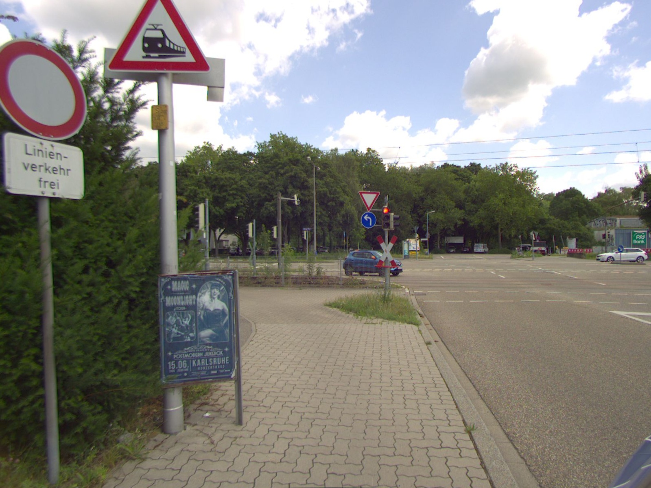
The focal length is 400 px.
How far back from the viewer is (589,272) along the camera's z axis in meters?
23.0

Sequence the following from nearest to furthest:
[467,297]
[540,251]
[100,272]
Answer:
[100,272], [467,297], [540,251]

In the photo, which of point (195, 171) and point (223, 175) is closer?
point (223, 175)

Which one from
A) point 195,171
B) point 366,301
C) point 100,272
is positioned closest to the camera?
point 100,272

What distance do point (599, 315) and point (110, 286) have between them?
9.26m

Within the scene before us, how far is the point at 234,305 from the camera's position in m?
11.0

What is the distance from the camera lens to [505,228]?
78701 mm

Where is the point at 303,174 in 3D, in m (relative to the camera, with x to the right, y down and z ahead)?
(-2.80, -8.64, 52.21)

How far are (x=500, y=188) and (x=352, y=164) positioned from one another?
94.8 ft

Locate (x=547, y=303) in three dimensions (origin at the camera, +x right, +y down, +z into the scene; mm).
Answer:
(5977, 1541, 10748)

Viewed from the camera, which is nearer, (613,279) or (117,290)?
(117,290)

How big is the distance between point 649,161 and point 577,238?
25423 millimetres

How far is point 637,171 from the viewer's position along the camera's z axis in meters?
46.8

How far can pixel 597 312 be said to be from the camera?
8.97 meters

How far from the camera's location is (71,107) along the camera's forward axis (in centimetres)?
276

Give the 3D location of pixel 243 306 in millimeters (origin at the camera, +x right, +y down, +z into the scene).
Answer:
(-2177, 1596, 10781)

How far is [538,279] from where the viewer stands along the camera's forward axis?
64.3 feet

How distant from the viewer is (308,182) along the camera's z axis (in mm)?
52646

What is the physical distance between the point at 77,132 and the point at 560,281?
19725 millimetres

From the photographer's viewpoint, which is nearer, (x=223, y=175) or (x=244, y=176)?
(x=223, y=175)

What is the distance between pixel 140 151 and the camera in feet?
12.2

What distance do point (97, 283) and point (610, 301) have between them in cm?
1253

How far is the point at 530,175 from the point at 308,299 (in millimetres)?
77811
